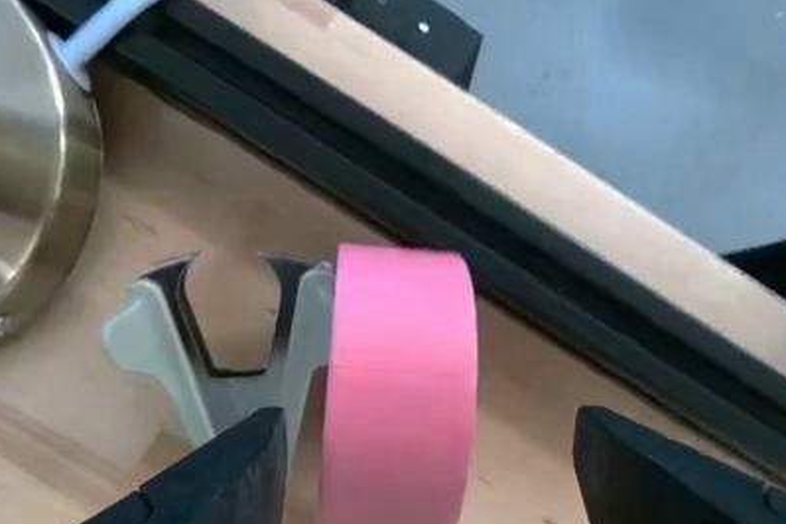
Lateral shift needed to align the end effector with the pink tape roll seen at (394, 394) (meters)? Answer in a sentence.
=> I'd say 0.008 metres to the left.
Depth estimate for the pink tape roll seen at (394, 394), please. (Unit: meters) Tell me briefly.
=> Depth: 0.107 metres.
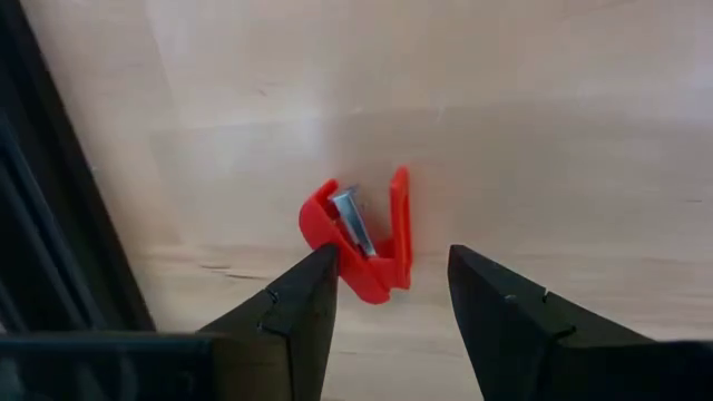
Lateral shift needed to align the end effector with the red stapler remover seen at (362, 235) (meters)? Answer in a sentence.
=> I'd say 0.009 metres to the left.
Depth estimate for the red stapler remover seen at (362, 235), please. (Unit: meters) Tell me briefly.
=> Depth: 0.112 metres.
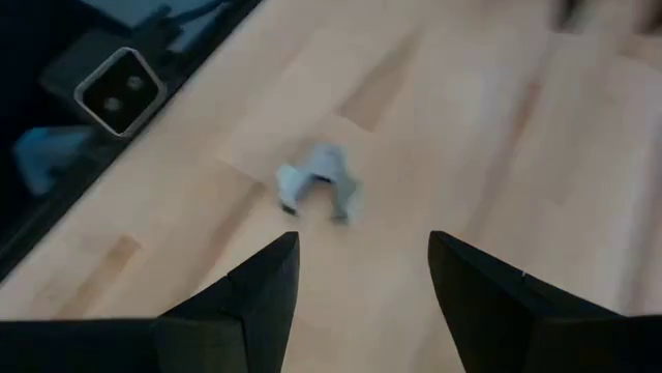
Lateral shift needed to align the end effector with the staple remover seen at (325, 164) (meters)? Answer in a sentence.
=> I'd say 0.019 metres to the left.
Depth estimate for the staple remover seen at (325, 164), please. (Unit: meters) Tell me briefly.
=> Depth: 0.209 metres.
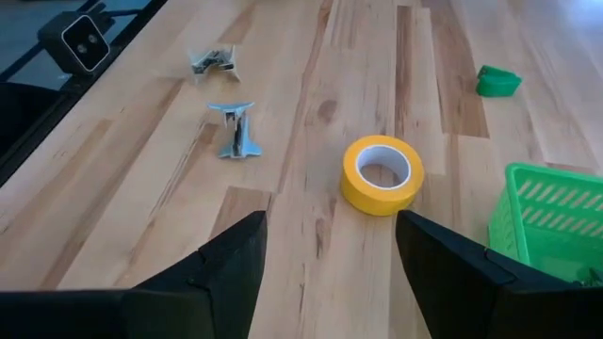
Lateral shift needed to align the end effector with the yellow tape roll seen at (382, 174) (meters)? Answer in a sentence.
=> I'd say 0.052 metres to the right.
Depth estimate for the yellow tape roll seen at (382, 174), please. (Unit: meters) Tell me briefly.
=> Depth: 0.260 metres.
